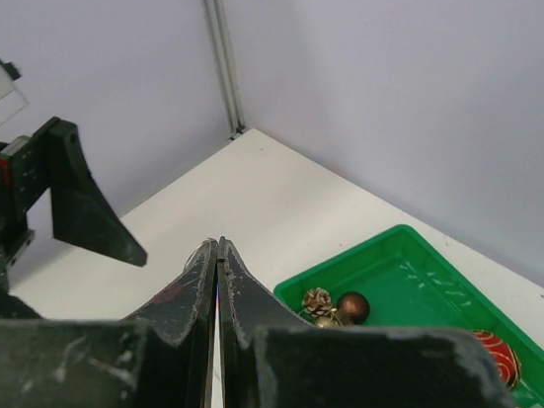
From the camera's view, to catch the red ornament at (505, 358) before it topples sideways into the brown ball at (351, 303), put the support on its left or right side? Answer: left
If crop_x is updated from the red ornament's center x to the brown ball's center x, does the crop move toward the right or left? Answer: left
